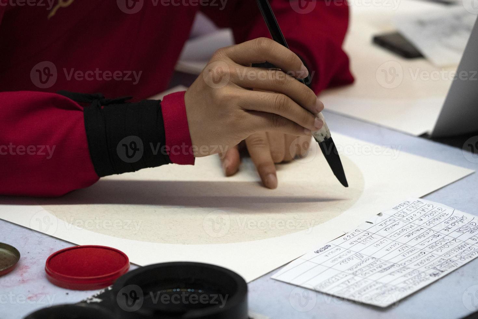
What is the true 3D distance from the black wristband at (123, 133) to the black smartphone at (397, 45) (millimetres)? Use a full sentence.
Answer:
As the crow flies, the black wristband at (123, 133) to the black smartphone at (397, 45) is 659 mm.
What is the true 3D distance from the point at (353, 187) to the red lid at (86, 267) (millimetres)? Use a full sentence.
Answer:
As the crow flies, the point at (353, 187) to the red lid at (86, 267) is 307 mm.
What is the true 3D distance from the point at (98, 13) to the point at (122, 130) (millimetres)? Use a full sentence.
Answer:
As the crow flies, the point at (98, 13) to the point at (122, 130) is 228 mm.
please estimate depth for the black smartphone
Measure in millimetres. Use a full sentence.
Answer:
The range from the camera to the black smartphone is 1290 mm.
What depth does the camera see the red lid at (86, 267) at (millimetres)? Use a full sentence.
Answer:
The distance from the camera to the red lid at (86, 267) is 663 mm.
